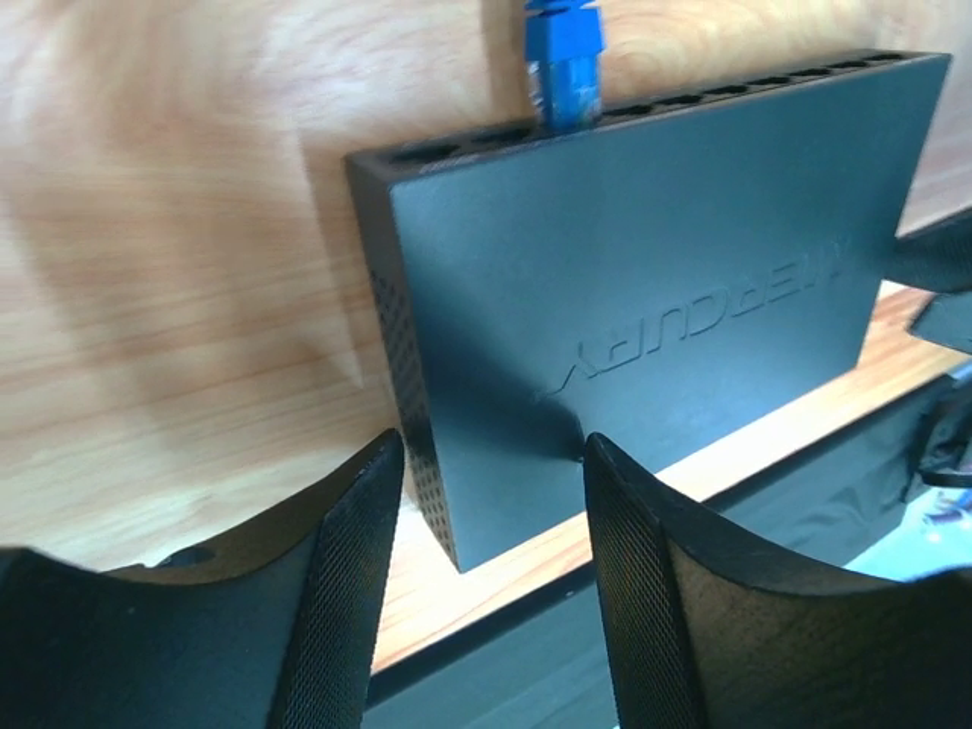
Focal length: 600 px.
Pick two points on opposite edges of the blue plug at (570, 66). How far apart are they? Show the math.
Real span ≈ 1.4 cm
Edges: (529, 66), (597, 66)
Span in the image = 597 − 529 = 68 px
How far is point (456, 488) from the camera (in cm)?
13.2
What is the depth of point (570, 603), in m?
0.227
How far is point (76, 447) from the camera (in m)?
0.113
